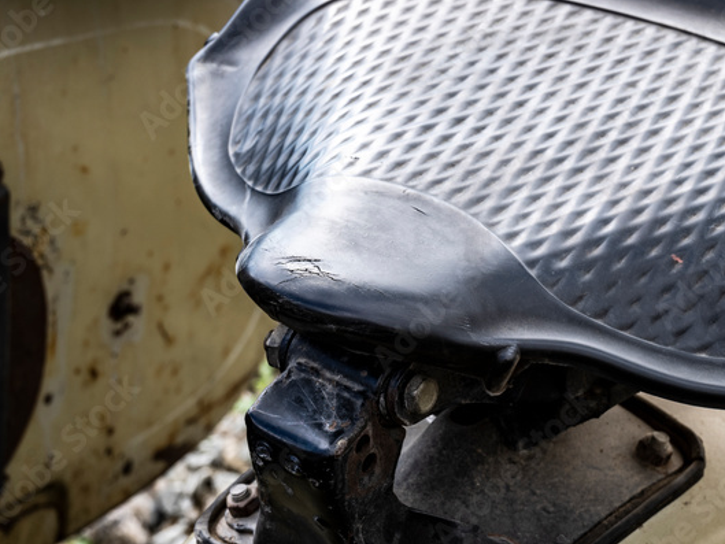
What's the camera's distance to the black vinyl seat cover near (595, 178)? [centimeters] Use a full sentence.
The black vinyl seat cover near (595, 178) has a depth from the camera of 72.3 centimeters.
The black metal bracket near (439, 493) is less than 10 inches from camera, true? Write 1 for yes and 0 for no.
0
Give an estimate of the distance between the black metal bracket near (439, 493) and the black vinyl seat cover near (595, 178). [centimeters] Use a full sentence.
Between the black metal bracket near (439, 493) and the black vinyl seat cover near (595, 178), the distance is 14.8 centimeters.
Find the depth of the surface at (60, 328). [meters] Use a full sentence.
The distance from the camera to the surface at (60, 328) is 1.065 meters.
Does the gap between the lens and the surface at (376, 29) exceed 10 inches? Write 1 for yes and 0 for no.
1
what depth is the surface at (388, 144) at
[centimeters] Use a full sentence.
Seen from the camera, the surface at (388, 144) lies at a depth of 73.1 centimeters.
